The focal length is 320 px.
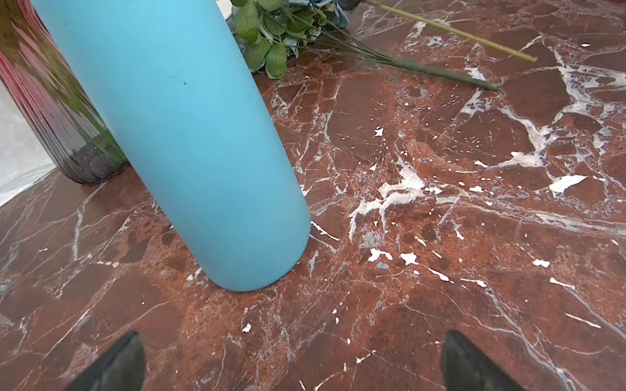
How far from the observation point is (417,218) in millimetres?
271

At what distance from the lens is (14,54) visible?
0.304 meters

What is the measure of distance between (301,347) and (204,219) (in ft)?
0.341

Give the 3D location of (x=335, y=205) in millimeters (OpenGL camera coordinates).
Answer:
(19, -7, -298)

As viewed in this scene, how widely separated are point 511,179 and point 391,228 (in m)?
0.104

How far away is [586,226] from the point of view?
0.780 feet

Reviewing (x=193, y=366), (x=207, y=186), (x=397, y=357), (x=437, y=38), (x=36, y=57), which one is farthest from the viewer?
(x=437, y=38)

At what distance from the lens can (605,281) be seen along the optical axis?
0.215m

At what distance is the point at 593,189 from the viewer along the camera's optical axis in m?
0.254

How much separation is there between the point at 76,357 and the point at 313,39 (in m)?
0.474

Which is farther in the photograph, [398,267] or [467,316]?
[398,267]

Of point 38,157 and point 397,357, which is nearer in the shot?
point 397,357

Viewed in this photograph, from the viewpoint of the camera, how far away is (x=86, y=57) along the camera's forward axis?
13.4 cm

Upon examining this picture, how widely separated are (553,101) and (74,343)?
47.2 centimetres

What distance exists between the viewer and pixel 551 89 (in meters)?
0.330

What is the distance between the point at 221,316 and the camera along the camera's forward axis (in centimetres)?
25.4

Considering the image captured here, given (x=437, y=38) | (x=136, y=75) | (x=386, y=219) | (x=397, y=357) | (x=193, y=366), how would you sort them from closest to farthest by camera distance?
(x=136, y=75)
(x=397, y=357)
(x=193, y=366)
(x=386, y=219)
(x=437, y=38)

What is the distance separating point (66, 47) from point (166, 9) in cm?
4.9

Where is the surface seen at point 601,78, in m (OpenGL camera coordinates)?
(0.278, 0.107, -0.325)

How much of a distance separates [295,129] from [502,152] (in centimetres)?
21.2

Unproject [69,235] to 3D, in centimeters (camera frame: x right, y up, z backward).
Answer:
(-27.4, -4.1, -35.2)

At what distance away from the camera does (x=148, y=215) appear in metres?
0.345
